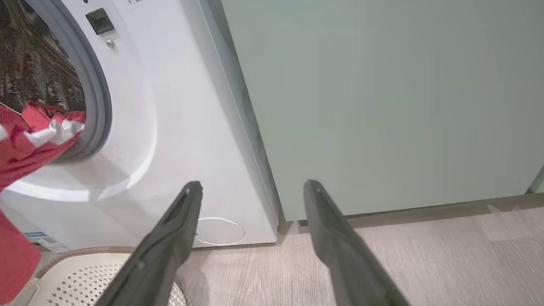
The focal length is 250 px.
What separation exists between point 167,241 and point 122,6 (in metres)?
0.27

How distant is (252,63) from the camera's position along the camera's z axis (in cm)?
30.0

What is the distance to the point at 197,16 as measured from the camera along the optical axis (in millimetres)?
263

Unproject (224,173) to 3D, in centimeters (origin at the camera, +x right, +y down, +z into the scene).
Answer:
(-7.7, 3.3, 40.1)

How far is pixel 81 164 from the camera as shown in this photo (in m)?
0.42

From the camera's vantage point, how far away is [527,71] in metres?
0.31

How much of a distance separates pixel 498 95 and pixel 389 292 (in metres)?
0.39

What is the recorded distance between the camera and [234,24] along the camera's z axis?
27.3 cm

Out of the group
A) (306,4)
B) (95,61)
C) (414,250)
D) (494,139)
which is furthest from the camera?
(414,250)

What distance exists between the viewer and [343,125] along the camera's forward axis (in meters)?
0.36

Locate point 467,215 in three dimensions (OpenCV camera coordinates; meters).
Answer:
(0.414, 0.132, 0.547)

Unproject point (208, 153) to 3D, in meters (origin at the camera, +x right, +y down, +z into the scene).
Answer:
(-0.095, 0.002, 0.371)

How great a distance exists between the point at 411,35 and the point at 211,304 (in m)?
0.56

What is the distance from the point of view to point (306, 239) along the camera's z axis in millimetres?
576

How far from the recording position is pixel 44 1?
0.25m

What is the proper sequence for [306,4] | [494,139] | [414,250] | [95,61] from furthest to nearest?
1. [414,250]
2. [494,139]
3. [95,61]
4. [306,4]

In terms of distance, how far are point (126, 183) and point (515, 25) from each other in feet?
1.87

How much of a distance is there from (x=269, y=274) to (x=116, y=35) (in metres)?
0.50

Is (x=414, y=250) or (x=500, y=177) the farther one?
(x=414, y=250)

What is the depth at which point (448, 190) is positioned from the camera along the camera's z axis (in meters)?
0.45

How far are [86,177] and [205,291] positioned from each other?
337 millimetres

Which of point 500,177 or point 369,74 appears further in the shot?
point 500,177

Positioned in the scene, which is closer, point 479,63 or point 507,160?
point 479,63
